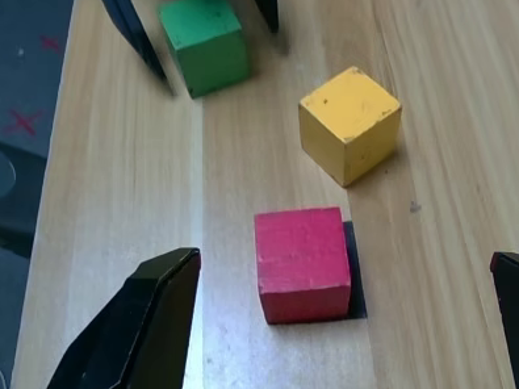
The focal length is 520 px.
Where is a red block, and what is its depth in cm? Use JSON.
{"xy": [304, 263], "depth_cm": 22.7}
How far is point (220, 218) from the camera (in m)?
0.284
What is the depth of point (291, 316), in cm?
24.5
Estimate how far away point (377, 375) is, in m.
0.238
